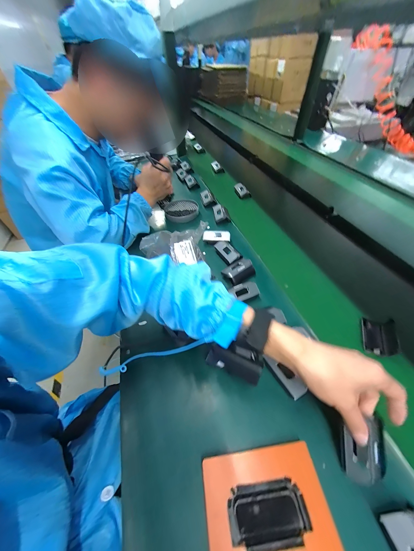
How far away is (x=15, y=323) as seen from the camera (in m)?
0.182

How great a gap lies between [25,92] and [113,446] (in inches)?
31.71

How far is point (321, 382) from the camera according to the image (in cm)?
22.2

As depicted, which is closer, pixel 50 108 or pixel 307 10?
pixel 50 108

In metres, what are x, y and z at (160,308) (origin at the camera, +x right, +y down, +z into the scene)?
(-0.063, 0.044, 0.268)

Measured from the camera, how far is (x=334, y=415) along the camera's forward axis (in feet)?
0.951

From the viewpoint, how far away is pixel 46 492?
0.231 metres

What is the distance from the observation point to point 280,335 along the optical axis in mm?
234

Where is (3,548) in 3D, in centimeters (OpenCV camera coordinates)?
(-19.9, 26.7, 19.4)

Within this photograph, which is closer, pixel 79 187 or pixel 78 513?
pixel 78 513

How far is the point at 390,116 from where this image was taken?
1.246 m

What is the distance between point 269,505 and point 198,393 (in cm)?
14.9

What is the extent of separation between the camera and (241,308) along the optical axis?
25.4 centimetres

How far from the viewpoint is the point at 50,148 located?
450mm

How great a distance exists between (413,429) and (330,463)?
225mm

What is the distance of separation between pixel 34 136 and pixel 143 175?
0.871ft

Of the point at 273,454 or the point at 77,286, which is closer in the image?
the point at 77,286

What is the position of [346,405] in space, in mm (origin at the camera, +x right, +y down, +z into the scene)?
(158, 147, 224)

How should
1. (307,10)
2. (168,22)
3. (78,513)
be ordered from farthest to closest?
(307,10)
(168,22)
(78,513)

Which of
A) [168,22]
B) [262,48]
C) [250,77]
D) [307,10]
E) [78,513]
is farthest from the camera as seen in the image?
[250,77]

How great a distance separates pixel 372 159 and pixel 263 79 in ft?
3.528

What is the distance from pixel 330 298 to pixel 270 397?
20.68 inches

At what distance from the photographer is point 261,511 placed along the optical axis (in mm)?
233
